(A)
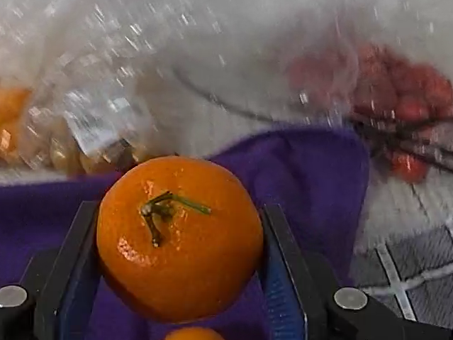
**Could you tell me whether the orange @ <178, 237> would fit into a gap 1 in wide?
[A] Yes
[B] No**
[B] No

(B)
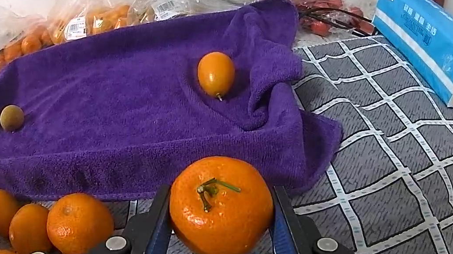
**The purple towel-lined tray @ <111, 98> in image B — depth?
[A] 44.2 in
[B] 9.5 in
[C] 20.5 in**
[B] 9.5 in

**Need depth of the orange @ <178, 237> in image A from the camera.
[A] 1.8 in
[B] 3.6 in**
[B] 3.6 in

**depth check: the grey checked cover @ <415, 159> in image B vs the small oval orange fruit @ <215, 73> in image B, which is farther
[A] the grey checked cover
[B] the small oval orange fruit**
[B] the small oval orange fruit

